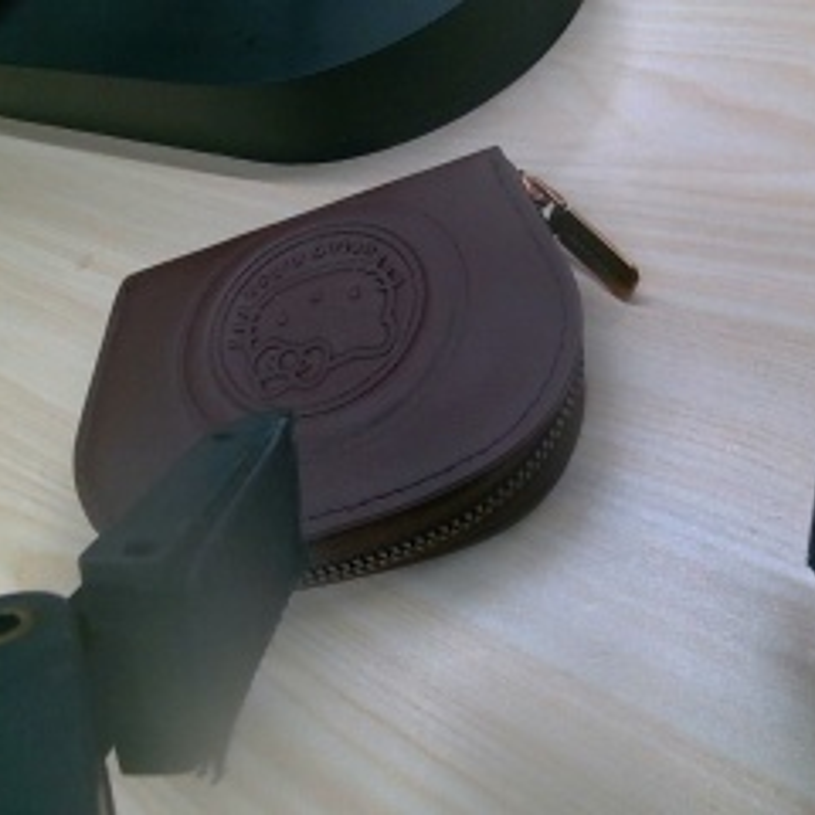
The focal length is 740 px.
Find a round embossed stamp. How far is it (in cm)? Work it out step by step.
Pixel: (320, 307)
Edge pixels: (213, 371), (420, 268)
Apparent size = sqrt((420 - 213)^2 + (371 - 268)^2) = 231 px
Physical size ≈ 4.8 cm
Depth = focal length * physical size / apparent size = 740 * 4.8 / 231 = 15.4 cm
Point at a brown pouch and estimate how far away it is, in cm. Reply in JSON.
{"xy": [378, 317], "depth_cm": 15.0}
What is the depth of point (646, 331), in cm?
16.3
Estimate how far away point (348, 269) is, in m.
0.158
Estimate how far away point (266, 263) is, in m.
0.166
